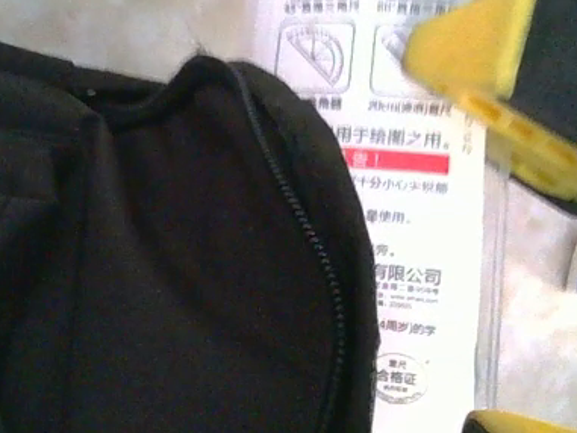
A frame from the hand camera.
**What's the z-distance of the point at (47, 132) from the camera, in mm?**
Somewhere near 259 millimeters.

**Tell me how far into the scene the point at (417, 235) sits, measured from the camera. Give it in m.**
Around 0.176 meters.

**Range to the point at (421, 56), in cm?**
The camera is 18.1 centimeters from the point at (421, 56).

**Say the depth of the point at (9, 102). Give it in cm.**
25.4 centimeters.

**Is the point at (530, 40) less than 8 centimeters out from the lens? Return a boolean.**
False

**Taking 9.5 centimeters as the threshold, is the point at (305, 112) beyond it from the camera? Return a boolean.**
True

